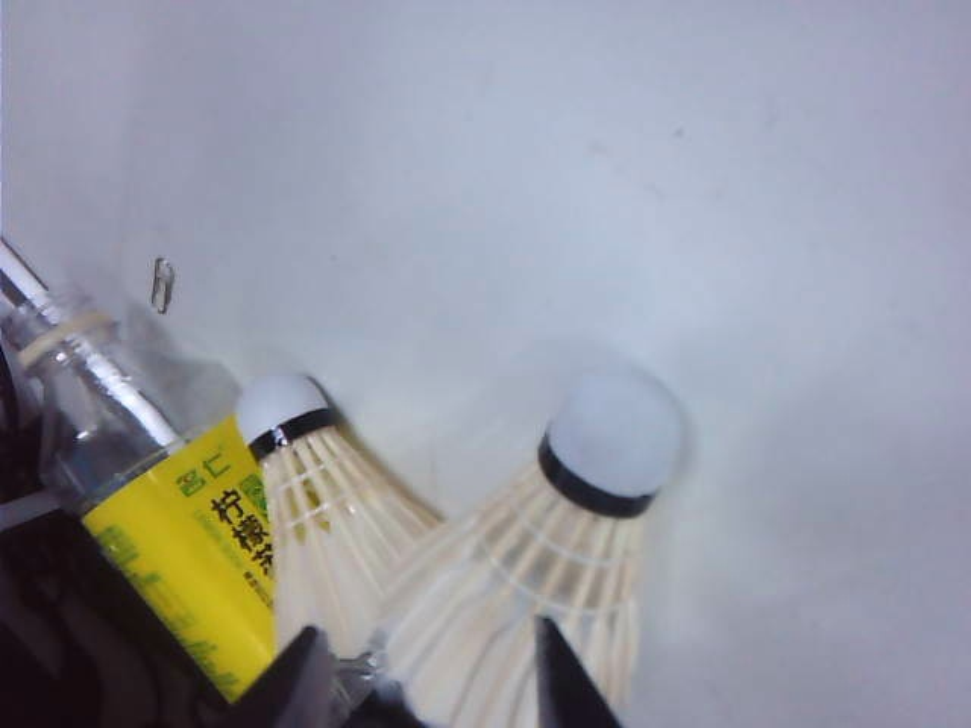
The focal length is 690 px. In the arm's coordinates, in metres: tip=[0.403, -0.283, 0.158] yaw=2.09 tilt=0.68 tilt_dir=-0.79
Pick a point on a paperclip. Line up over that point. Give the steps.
Paperclip: at (161, 279)
Going straight down, the gripper lands at: (681, 377)
Gap right in the picture ≈ -0.181 m
Gap up in the picture ≈ -0.041 m, ignoring height (the point only appears above the landing spot because of the viewpoint)
Picture right, in the arm's axes = (cos(yaw), sin(yaw)) = (cos(2.09), sin(2.09)) = (-0.496, 0.868)
Picture up, in the arm's axes = (-sin(yaw), cos(yaw)) = (-0.868, -0.496)
Move = gap right * picture right + gap up * picture up = -0.181 * (-0.496, 0.868) + (-0.041) * (-0.868, -0.496) = (0.125, -0.137) m
Goal = tip + move = (0.403, -0.283) + (0.125, -0.137) = (0.528, -0.420) m
Distance to move = sqrt(0.125^2 + (-0.137)^2) = 0.185 m
Already lined up (within 0.02 m)? 0.185 >= 0.02, so no
